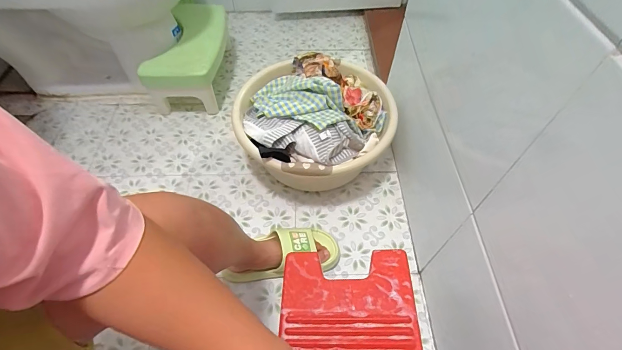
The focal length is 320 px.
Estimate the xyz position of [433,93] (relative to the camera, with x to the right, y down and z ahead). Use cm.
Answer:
(35.4, -23.5, 93.9)

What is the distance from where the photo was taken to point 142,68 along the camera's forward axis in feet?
3.28

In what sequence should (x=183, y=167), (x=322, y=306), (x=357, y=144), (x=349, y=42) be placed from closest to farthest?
1. (x=322, y=306)
2. (x=357, y=144)
3. (x=183, y=167)
4. (x=349, y=42)

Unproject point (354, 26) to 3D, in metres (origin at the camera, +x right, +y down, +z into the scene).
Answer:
(0.183, -0.627, 1.382)

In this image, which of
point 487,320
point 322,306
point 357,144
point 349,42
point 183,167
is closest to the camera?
point 322,306

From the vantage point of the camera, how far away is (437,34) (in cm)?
139.6

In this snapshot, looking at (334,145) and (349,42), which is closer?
(334,145)

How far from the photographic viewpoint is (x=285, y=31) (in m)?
1.42

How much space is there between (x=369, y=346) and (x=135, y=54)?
111.5 centimetres

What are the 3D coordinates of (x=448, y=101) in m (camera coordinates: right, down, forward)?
(0.382, -0.205, 0.902)

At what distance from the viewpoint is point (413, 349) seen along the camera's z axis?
0.43 metres

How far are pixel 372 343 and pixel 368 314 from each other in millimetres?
38

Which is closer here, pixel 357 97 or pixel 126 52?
pixel 357 97

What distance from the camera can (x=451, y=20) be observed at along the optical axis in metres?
1.35

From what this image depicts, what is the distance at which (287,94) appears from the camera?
86.9cm

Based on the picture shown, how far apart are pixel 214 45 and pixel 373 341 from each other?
95.8cm

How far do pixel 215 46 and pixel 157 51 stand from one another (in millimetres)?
214

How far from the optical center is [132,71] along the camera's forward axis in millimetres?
1167

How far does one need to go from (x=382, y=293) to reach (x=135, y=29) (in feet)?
3.29

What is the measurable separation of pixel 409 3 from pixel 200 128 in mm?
933

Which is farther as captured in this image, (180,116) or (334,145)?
(180,116)

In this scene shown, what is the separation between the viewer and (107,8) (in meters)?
0.92

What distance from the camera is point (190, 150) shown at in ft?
3.37
